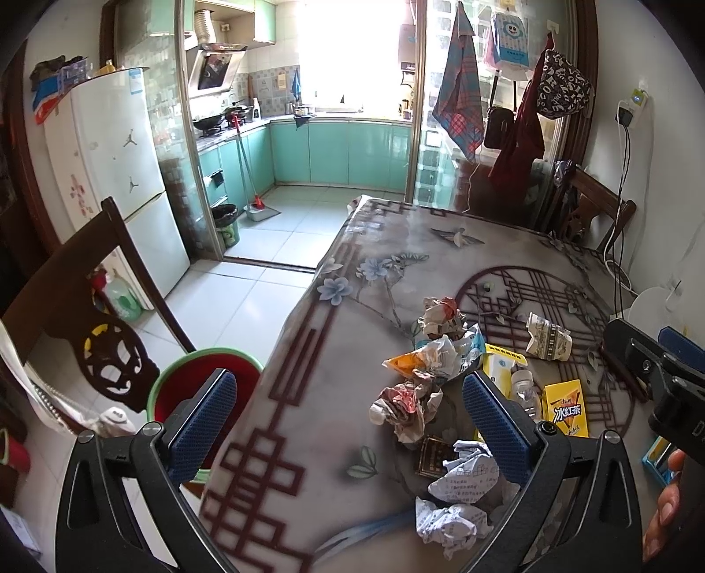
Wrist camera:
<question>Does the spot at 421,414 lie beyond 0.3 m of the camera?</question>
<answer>no</answer>
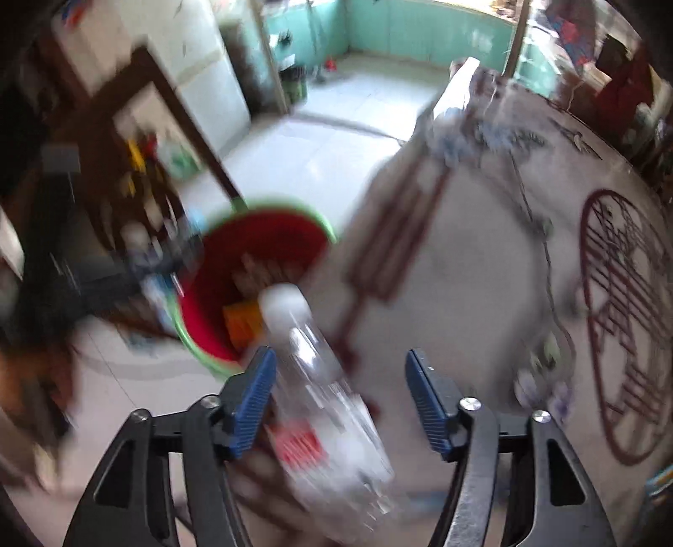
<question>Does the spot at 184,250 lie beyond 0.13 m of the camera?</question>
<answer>yes</answer>
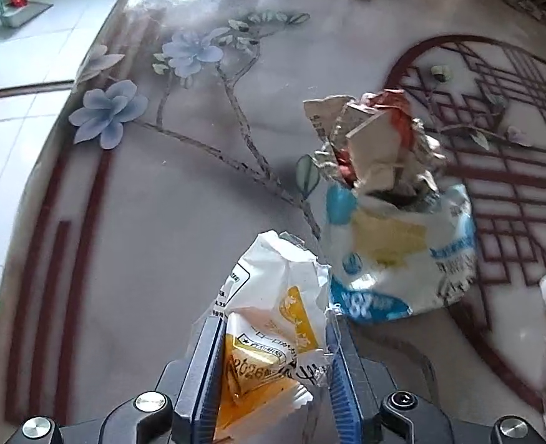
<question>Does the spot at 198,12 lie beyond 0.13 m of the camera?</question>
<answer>yes</answer>
